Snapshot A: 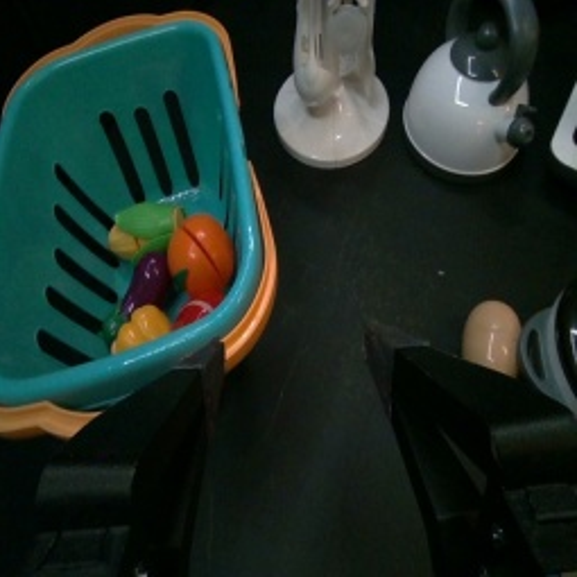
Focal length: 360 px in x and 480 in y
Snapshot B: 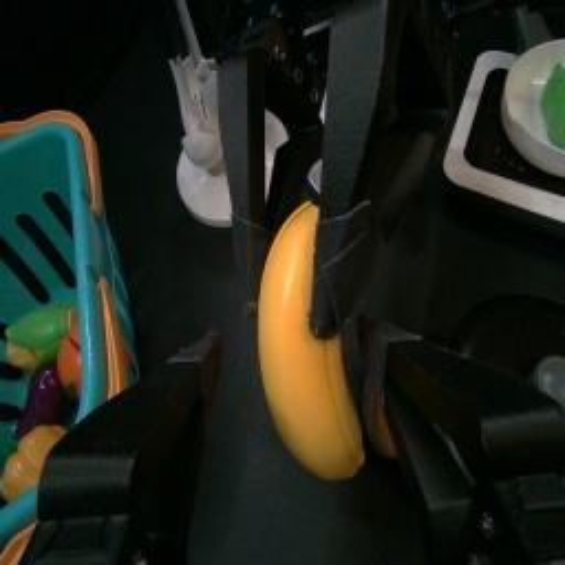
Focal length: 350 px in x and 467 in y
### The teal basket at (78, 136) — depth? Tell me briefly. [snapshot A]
Around 34.4 centimeters.

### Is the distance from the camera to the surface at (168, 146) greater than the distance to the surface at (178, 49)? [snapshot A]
yes

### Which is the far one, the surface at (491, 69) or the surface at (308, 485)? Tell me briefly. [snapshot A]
My answer is the surface at (491, 69).

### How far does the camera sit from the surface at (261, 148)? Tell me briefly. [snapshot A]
It's 43.7 centimeters away.

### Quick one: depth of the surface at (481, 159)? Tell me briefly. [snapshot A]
36.3 centimeters, roughly.

